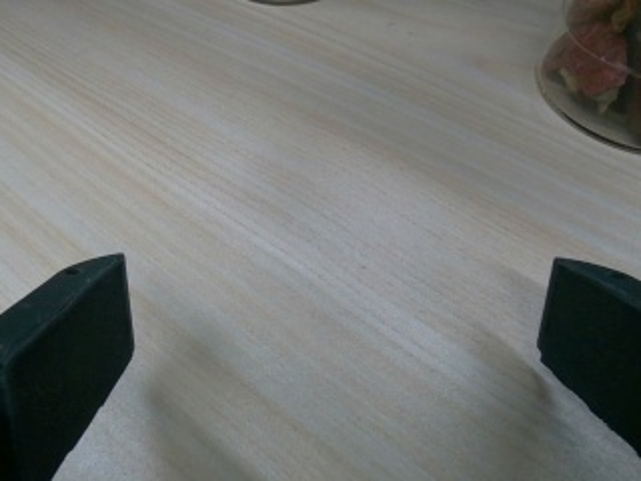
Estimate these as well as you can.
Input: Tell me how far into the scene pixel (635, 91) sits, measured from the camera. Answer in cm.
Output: Depth: 12.5 cm.
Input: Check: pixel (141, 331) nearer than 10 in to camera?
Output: Yes
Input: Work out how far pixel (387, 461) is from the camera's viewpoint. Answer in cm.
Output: It's 9.4 cm away.
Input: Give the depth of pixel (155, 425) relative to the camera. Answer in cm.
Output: I'd estimate 9.7 cm.
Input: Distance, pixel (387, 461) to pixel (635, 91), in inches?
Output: Somewhere around 4.7 in.
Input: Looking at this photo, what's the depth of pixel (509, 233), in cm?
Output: It's about 12.4 cm away.
